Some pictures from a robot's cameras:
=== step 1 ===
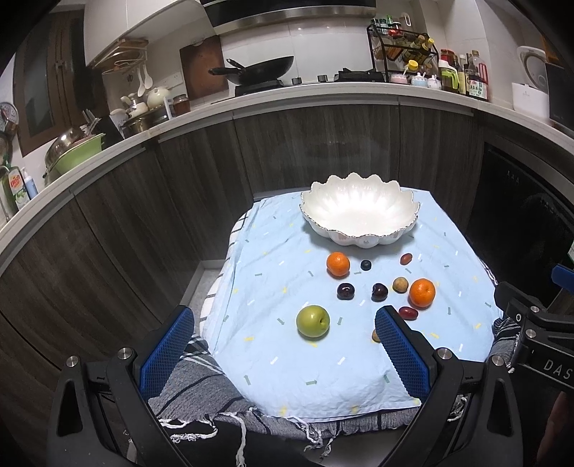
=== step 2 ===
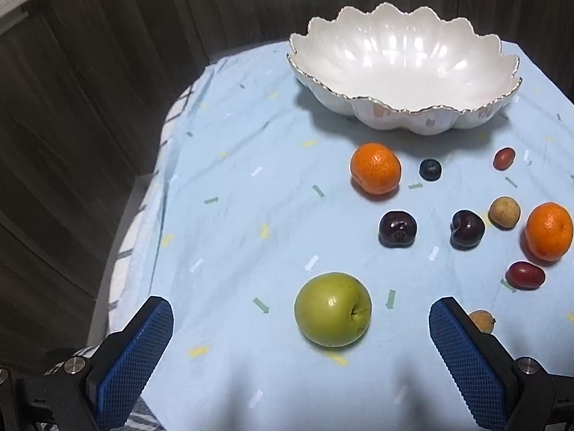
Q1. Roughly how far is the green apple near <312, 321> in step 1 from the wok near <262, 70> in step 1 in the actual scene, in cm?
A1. 94

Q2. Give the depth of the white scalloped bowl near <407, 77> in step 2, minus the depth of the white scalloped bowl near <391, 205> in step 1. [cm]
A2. -15

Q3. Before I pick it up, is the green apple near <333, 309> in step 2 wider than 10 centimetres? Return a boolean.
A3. False

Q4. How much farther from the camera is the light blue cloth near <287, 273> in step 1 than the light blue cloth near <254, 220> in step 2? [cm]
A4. 15

